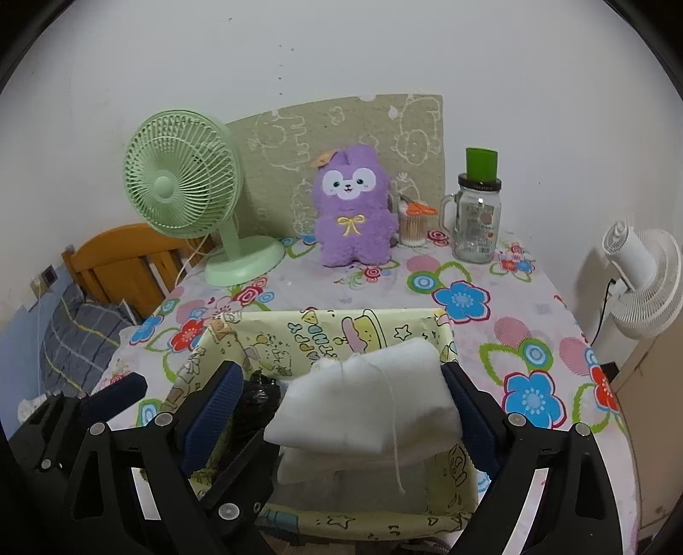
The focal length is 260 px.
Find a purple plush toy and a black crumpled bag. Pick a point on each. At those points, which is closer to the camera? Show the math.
Purple plush toy: pixel (352, 205), depth ≈ 40.8 cm
Black crumpled bag: pixel (256, 397), depth ≈ 21.0 cm
Depths: 21.0 < 40.8
Closer: black crumpled bag
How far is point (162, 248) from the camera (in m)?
0.61
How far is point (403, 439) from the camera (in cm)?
8.8
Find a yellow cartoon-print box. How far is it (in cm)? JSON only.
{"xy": [256, 337], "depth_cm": 22.7}
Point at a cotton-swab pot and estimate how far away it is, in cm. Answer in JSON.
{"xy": [412, 229], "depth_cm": 45.5}
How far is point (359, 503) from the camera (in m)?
0.16
